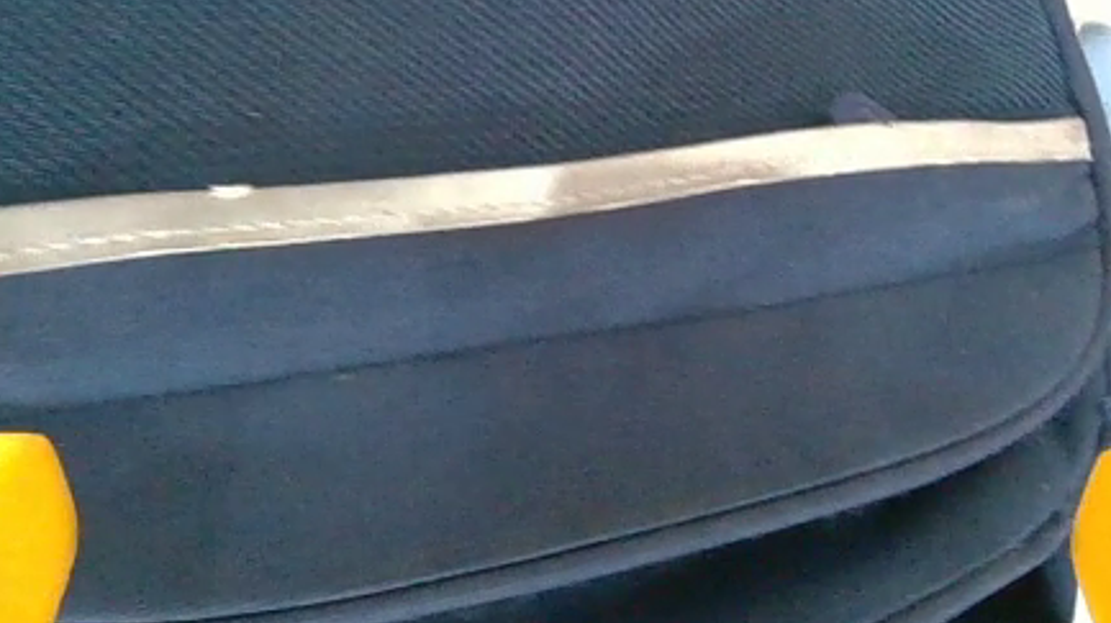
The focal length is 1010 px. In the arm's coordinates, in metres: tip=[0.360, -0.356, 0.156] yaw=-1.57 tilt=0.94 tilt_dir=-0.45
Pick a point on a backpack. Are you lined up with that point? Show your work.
Backpack: at (427, 67)
Spot straight below the gripper: (385, 493)
Error right in the picture ≈ 0.003 m
Error up in the picture ≈ 0.065 m
Picture right, in the arm's axes = (cos(yaw), sin(yaw)) = (cos(-1.57), sin(-1.57)) = (0.001, -1.000)
Picture up, in the arm's axes = (-sin(yaw), cos(yaw)) = (1.000, 0.001)
Move = error right × picture right + error up × picture up = 0.003 × (0.001, -1.000) + 0.065 × (1.000, 0.001) = (0.065, -0.003) m
Goal = tip + move = (0.360, -0.356) + (0.065, -0.003) = (0.425, -0.359) m
Distance to move = √(0.065² + (-0.003)²) = 0.065 m
Lined up (within 0.02 m)? 0.065 ≥ 0.02, so no
